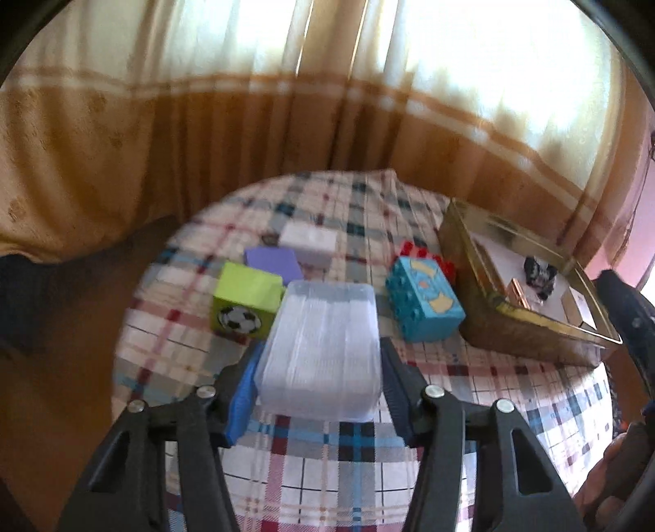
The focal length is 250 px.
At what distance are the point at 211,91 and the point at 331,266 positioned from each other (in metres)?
0.877

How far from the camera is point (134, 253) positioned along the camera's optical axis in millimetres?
958

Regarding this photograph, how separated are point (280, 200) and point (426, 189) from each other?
1.538ft

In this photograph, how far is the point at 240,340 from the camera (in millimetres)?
146

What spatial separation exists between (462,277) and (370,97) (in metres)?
0.551

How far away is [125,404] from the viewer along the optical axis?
0.093 m

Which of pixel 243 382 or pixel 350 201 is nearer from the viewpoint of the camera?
pixel 243 382

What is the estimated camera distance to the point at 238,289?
136 millimetres

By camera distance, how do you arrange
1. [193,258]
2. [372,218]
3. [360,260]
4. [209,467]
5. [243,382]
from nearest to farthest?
1. [209,467]
2. [243,382]
3. [193,258]
4. [360,260]
5. [372,218]

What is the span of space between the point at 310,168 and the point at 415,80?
0.380 m

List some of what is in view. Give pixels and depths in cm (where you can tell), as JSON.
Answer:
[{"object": "clear plastic box", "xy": [321, 348]}, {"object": "green block", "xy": [246, 303], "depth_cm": 13.1}, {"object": "teal brick", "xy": [424, 307], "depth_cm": 15.9}]

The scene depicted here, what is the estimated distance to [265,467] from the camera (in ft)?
0.309

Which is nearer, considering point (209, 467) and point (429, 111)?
point (209, 467)

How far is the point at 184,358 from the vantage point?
0.411 ft

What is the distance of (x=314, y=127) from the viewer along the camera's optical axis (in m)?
0.575

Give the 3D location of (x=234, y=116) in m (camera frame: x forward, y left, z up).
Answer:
(0.673, 0.288, 0.550)

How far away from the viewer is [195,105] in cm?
69.4

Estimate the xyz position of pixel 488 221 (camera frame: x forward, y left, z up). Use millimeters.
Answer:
(295, -243, 85)
